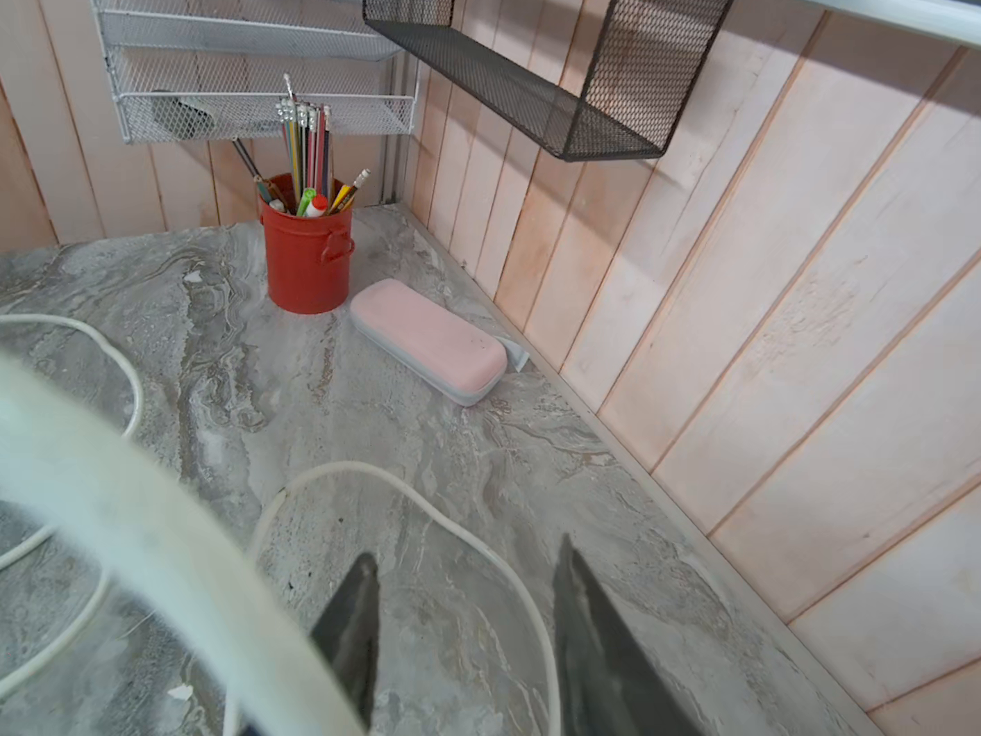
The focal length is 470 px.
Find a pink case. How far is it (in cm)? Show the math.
Position in the image: (445, 349)
Opposite edges: (364, 290), (495, 384)
Span in the image = sqrt((495 - 364)^2 + (384 - 290)^2) = 161 px
True span ≈ 17.1 cm
Depth = focal length * true span / span in the image = 470 * 17.1 / 161 = 49.9 cm
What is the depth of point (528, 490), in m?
0.413
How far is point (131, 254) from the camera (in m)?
0.536
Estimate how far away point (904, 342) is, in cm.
29.6
